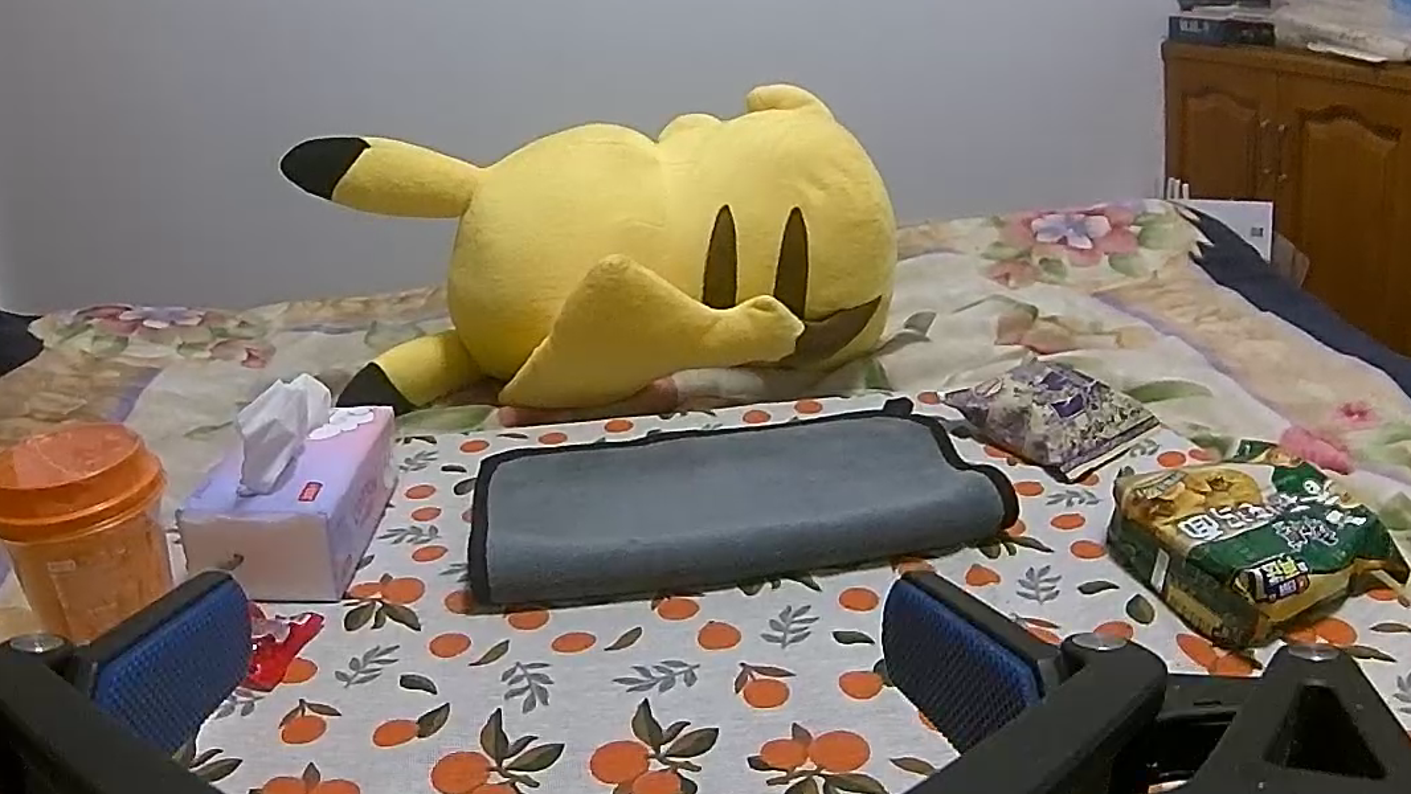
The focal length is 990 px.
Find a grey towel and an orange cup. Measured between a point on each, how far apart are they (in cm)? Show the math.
Grey towel: at (731, 507), depth ≈ 54.4 cm
Orange cup: at (76, 527), depth ≈ 34.8 cm
Offset in the image plane ≈ 28.4 cm
Depth offset = 54.4 - 34.8 = 19.6 cm
Total distance = sqrt(offset in the image plane^2 + depth offset^2) = sqrt(28.4^2 + 19.6^2) = 34.5 cm
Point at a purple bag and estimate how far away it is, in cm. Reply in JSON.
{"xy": [1052, 413], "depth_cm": 59.0}
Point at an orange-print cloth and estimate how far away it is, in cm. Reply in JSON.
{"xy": [565, 707], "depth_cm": 41.0}
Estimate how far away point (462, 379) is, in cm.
85.9
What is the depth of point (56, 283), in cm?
185.6
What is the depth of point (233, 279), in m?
1.87
